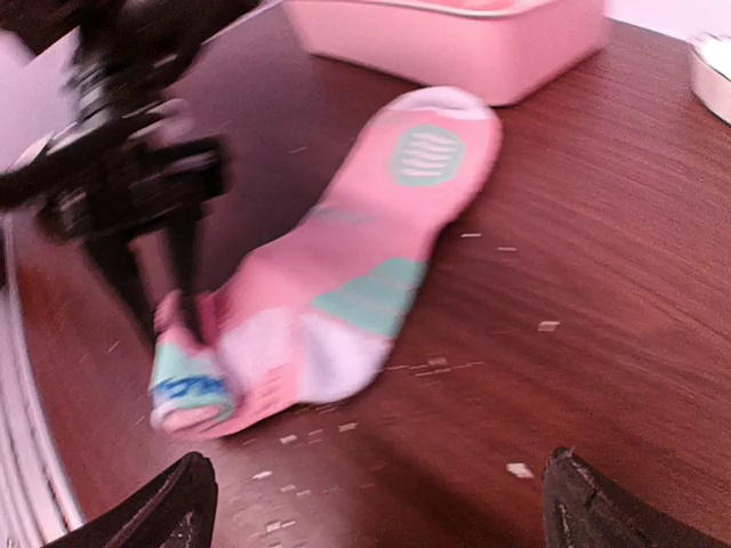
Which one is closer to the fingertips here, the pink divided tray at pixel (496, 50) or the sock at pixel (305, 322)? The sock
